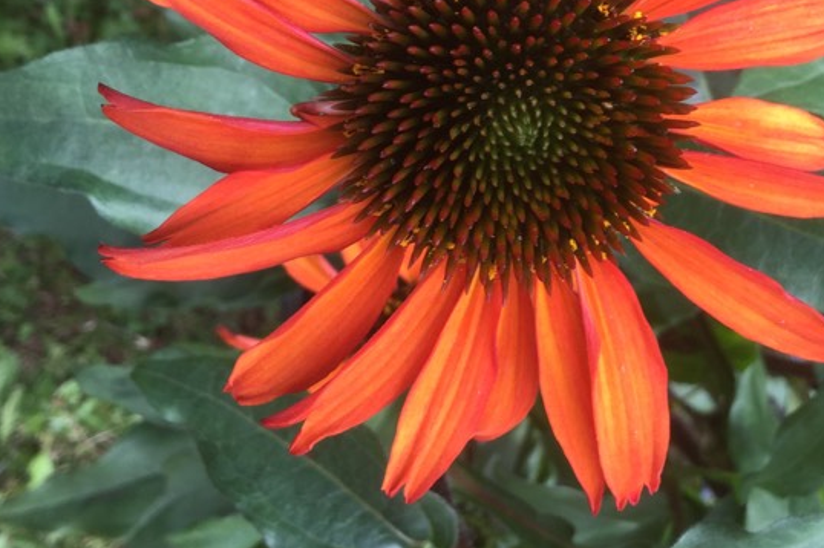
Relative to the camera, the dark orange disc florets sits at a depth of 0.179 m.
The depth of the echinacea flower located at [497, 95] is 0.180 m.
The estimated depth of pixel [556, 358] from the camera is 0.183 m.
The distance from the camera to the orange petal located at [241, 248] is 0.163 m.
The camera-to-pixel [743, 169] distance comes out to 0.181 m.
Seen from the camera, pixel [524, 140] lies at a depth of 0.180 m.
